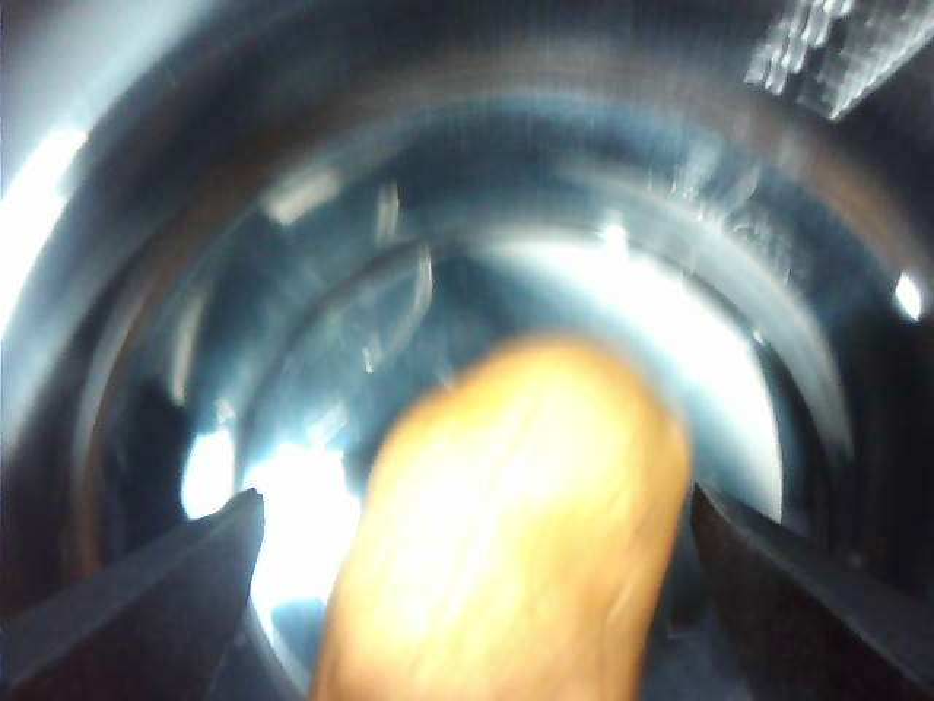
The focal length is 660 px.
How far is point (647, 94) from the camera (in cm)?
12.8
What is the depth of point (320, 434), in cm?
16.0
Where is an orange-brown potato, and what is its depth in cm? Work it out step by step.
Location: (504, 533)
Opposite edges: (365, 499), (664, 572)
Apparent size = √((664 - 365)² + (572 - 499)²) = 308 px
Real size ≈ 4.1 cm
Depth = focal length · real size / apparent size = 660 · 4.1 / 308 = 8.8 cm
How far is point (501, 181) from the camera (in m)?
0.15
